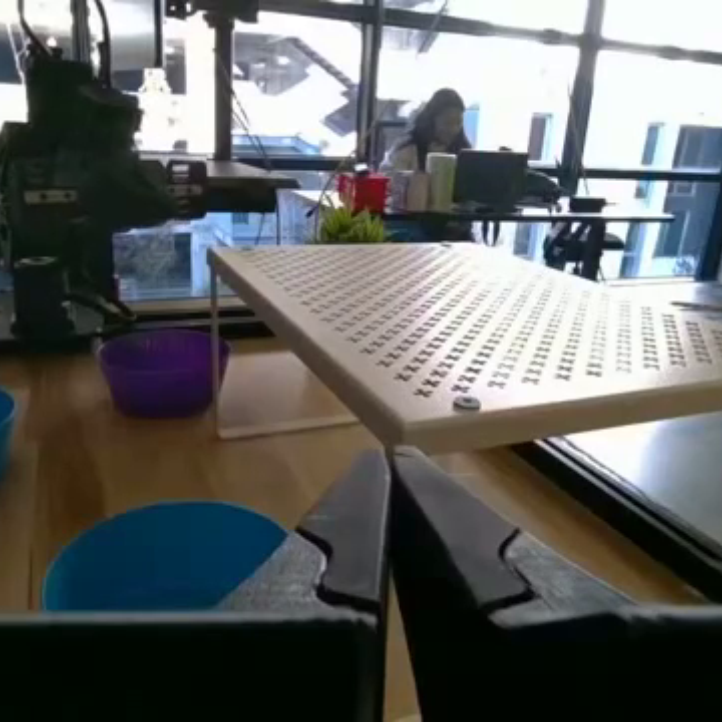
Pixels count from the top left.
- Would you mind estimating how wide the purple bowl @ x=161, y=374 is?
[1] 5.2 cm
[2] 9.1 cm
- 2
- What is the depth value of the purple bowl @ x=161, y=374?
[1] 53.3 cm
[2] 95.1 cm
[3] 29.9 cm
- 1
